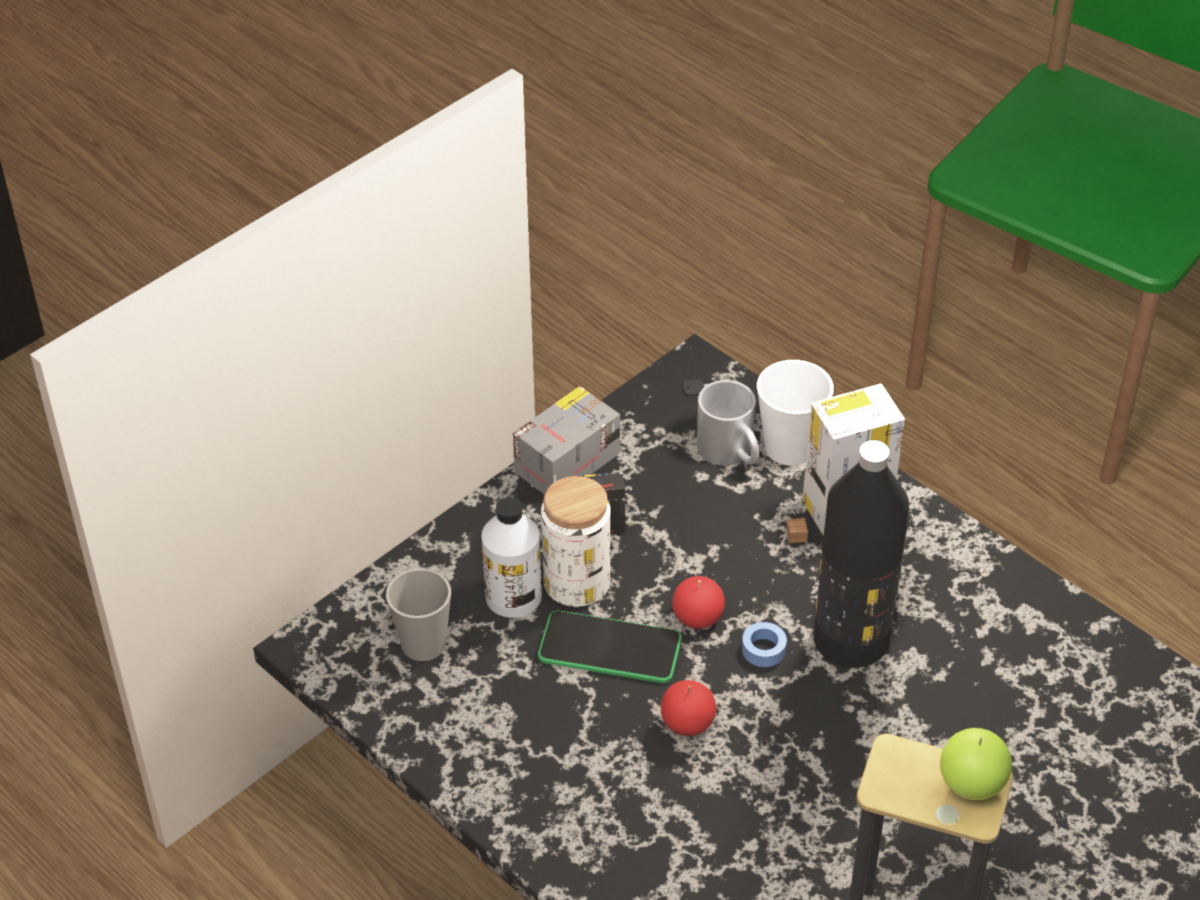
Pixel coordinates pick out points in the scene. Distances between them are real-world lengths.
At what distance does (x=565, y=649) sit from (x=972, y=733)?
1.996 ft

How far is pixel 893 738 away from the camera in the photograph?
7.007 feet

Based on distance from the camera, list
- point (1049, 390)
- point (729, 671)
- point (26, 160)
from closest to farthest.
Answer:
1. point (729, 671)
2. point (1049, 390)
3. point (26, 160)

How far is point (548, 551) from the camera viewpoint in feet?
8.322

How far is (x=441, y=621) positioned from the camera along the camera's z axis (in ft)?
8.168

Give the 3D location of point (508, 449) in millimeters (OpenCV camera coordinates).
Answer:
(-138, -1, 3358)

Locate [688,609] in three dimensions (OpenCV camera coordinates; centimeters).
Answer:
(10.1, 18.2, 253.1)

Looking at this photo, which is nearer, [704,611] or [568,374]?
[704,611]

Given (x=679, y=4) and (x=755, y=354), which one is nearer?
(x=755, y=354)

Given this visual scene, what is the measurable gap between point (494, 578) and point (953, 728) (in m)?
0.543

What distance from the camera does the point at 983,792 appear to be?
205.3 centimetres

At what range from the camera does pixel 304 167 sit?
4.329 meters

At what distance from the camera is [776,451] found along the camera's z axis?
8.962 ft

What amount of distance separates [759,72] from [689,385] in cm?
184.2

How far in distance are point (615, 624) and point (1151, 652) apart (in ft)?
2.013

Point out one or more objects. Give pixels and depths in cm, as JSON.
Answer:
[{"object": "cube", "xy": [797, 530], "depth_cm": 264.2}]

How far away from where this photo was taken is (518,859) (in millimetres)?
2351

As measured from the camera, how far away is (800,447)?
2716 mm
